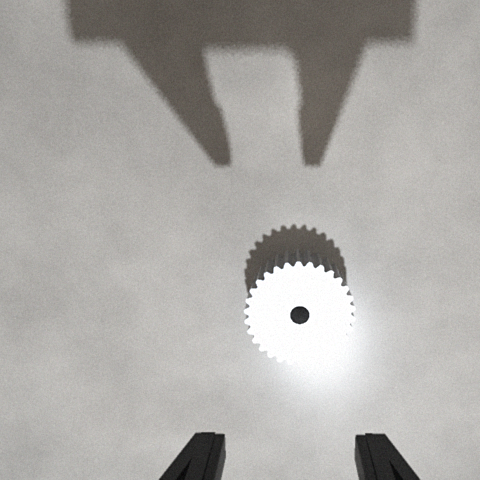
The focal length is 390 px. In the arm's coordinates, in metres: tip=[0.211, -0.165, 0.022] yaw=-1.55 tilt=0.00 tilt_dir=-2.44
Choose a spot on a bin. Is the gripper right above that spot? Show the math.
Bin: at (259, 161)
Where the gripper would land: (290, 304)
Gap right in the image ≈ -0.014 m
Gap up in the image ≈ 0.056 m
Image right, in the arm's axes = (cos(yaw), sin(yaw)) = (cos(-1.55), sin(-1.55)) = (0.021, -1.000)
Image up, in the arm's axes = (-sin(yaw), cos(yaw)) = (1.000, 0.021)
Move = gap right · image right + gap up · image up = -0.014 · (0.021, -1.000) + 0.056 · (1.000, 0.021) = (0.056, 0.015) m
Target = tip + move = (0.211, -0.165) + (0.056, 0.015) = (0.267, -0.150) m
Length of the move = √(0.056² + 0.015²) = 0.058 m
Lined up (within 0.02 m)? 0.058 ≥ 0.02, so no
